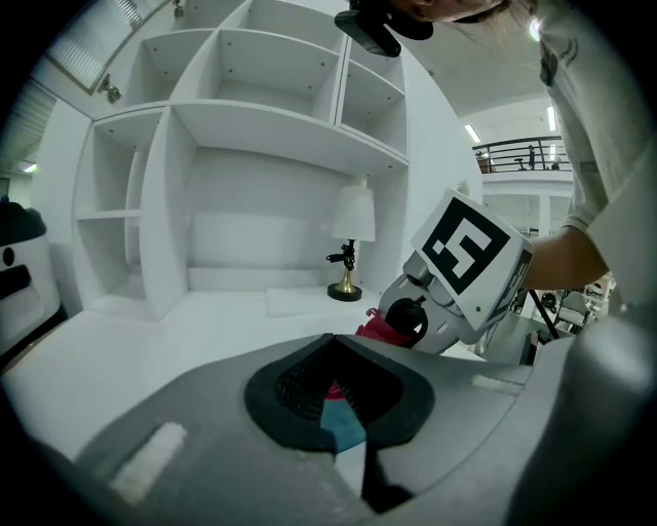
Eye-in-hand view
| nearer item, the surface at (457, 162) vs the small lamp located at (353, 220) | small lamp located at (353, 220) |
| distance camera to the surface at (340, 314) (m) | 0.439 |
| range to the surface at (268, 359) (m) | 0.067 |
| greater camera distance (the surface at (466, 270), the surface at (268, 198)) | surface at (268, 198) |
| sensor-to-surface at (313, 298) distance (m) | 0.516 |
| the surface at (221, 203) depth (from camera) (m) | 0.462 |
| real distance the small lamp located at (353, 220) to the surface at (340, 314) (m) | 0.291 |
